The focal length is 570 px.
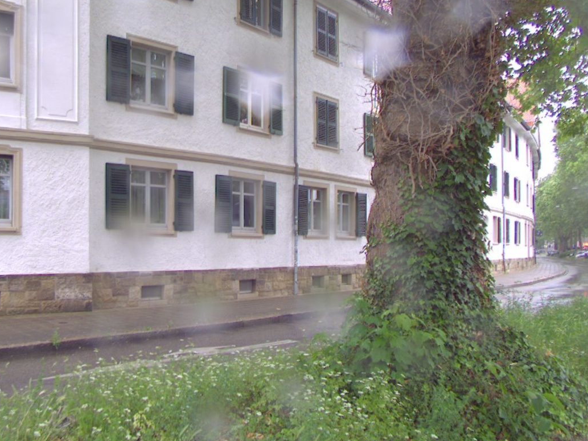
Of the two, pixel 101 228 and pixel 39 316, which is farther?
pixel 101 228

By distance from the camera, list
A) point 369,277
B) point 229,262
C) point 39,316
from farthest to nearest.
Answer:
point 229,262
point 39,316
point 369,277

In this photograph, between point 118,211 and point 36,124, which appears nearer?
point 36,124

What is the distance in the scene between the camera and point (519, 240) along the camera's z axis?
42.1m

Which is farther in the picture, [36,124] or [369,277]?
[36,124]

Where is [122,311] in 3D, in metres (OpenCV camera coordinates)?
(-3.83, 1.96, 12.21)

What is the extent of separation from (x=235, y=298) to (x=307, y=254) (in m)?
3.71

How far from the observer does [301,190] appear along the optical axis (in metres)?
18.3

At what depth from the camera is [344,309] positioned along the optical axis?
4.75 meters

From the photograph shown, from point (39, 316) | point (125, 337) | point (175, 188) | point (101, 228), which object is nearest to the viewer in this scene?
point (125, 337)

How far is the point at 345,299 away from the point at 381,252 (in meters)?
0.80

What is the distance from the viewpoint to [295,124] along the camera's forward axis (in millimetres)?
18161

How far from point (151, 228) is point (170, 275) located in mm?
1253

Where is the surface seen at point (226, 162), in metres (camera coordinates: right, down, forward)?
(-1.87, -1.55, 15.64)

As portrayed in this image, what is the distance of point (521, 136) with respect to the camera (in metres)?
44.0

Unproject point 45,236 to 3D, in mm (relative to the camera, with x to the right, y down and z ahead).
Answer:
(-5419, 321, 11679)

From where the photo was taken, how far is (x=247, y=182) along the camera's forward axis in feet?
56.6

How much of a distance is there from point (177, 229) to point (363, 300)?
10.3 m

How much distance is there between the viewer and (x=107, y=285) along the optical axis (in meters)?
12.7

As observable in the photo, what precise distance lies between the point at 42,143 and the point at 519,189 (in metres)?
37.0

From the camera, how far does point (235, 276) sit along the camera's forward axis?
1571 cm

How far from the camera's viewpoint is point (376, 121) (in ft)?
17.8

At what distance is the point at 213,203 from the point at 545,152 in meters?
49.0
